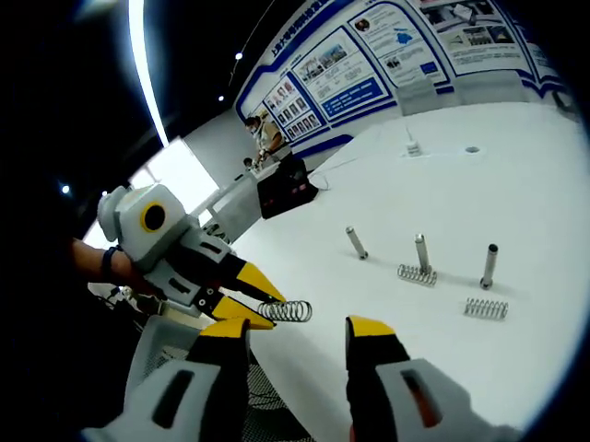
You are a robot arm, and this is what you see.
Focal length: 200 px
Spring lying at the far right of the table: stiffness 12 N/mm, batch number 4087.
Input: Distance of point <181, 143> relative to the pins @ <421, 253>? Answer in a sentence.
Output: The distance from the pins @ <421, 253> to point <181, 143> is 489.7 cm.
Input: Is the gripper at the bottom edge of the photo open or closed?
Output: The gripper at the bottom edge is open.
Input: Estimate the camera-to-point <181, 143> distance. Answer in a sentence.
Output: Looking through the camera, point <181, 143> is about 360.7 cm away.
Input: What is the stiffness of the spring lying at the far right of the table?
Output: Its stiffness is 12 N/mm.
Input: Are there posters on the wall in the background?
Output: Yes, there are.
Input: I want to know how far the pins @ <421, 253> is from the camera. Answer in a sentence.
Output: The distance between the lens and the pins @ <421, 253> is 18.2 cm.
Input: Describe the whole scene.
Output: A white table holds several upright metal pins and coiled springs, with a black object further back. On the left, another gripper with yellow tips holds a spring, and the fingers of the camera's own gripper show at the bottom. Behind the table is a wall covered with blue and white display panels.
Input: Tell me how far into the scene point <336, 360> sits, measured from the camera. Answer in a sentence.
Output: The camera sees point <336, 360> at a depth of 17.8 cm.
